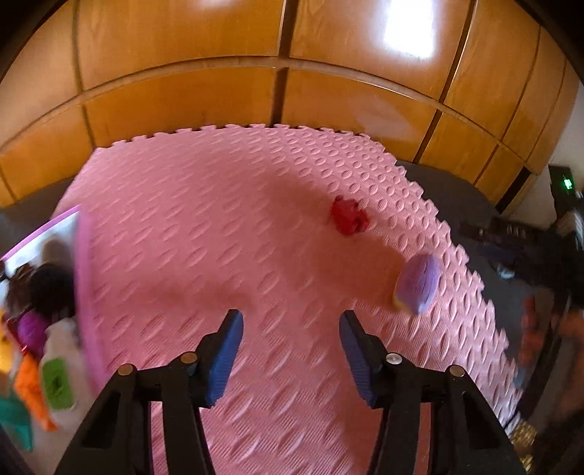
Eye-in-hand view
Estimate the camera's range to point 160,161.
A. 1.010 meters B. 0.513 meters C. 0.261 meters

C

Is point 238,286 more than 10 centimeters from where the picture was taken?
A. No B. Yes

B

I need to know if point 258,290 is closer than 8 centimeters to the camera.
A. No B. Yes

A

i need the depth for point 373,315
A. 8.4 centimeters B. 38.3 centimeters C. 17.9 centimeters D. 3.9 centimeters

C

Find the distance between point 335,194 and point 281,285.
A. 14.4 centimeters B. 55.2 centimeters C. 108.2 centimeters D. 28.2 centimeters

A

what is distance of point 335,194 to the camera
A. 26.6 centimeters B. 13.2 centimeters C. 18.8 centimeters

A

